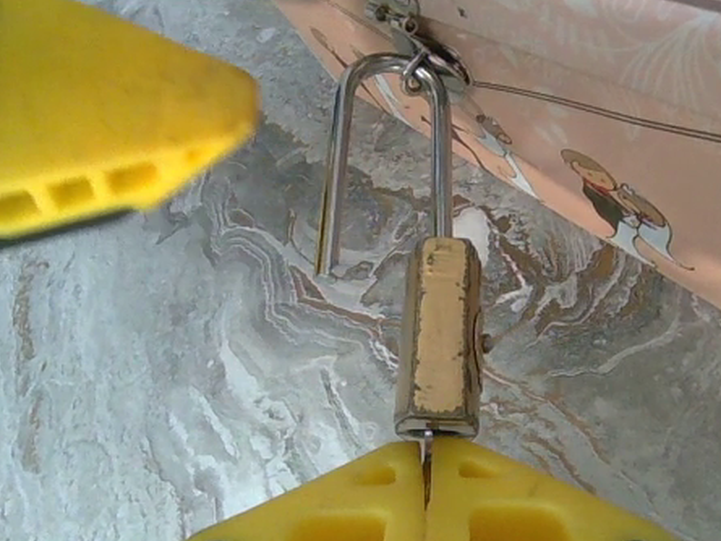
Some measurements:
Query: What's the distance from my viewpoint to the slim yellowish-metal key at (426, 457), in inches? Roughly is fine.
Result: 3
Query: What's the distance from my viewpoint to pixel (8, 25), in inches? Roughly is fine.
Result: 5
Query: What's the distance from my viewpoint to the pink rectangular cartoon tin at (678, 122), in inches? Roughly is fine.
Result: 3
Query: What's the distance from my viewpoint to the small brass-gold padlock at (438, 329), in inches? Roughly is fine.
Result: 4
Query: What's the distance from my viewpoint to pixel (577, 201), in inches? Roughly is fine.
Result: 6
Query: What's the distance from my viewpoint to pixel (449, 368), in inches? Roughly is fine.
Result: 3
